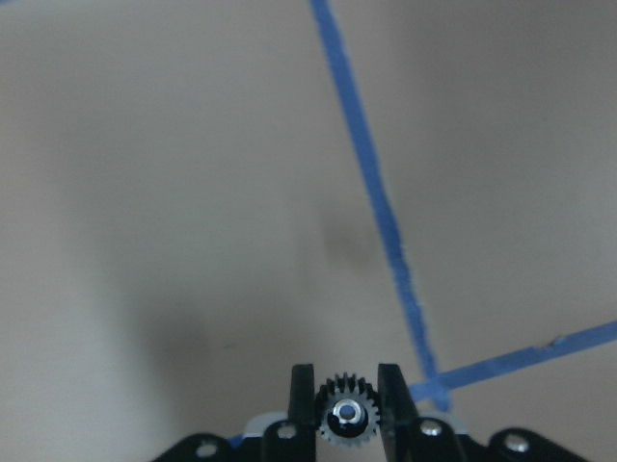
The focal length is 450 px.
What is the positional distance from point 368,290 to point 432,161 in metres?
0.076

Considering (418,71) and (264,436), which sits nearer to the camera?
(264,436)

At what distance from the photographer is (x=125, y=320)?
241 mm

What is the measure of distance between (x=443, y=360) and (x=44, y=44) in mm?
266

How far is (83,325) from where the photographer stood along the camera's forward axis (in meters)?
0.241

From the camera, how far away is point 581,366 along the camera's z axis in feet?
0.817

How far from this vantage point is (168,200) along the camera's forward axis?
23.4cm

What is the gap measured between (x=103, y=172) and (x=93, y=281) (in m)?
0.058

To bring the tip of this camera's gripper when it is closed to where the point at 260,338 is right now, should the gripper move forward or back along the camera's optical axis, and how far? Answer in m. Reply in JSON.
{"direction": "forward", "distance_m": 0.084}

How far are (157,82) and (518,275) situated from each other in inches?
8.49

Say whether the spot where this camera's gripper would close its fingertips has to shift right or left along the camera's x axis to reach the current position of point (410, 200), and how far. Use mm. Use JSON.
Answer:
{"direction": "right", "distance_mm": 40}

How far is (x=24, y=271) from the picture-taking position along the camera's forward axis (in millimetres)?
237

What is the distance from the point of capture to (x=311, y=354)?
0.805 ft

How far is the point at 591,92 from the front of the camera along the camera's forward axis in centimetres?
23.2

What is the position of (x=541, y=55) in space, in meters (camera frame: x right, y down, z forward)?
(0.119, -0.092, 0.230)

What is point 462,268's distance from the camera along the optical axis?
241 mm

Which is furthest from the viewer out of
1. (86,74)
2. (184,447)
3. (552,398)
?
(552,398)

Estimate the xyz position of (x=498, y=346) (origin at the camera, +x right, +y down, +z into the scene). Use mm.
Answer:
(104, 63, 246)

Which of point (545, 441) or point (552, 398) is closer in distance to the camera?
point (545, 441)

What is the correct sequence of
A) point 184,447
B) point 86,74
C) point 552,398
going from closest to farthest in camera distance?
point 184,447 < point 86,74 < point 552,398

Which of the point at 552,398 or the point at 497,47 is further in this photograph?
the point at 552,398

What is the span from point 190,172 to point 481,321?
176 mm

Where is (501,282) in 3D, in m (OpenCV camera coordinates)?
(0.103, 0.027, 0.242)

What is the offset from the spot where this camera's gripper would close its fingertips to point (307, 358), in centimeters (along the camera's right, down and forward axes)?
(-1.5, 1.2, 8.5)

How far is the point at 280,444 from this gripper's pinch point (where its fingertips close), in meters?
0.056

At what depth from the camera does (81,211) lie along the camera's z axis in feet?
0.768
